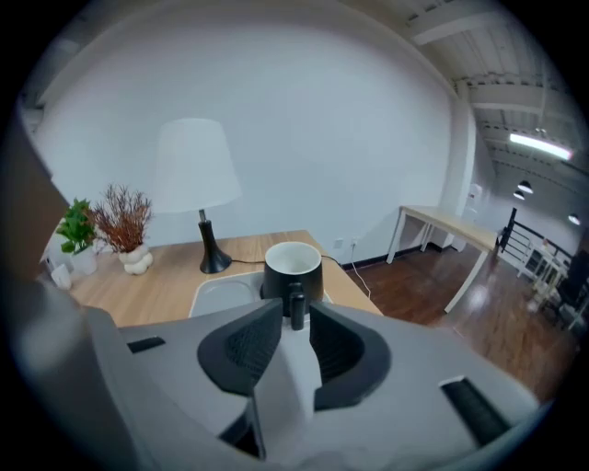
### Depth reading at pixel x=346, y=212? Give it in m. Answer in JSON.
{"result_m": 1.071}

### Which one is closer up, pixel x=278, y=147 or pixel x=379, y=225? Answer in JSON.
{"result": "pixel x=278, y=147"}

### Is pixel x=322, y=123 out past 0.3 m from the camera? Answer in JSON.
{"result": true}

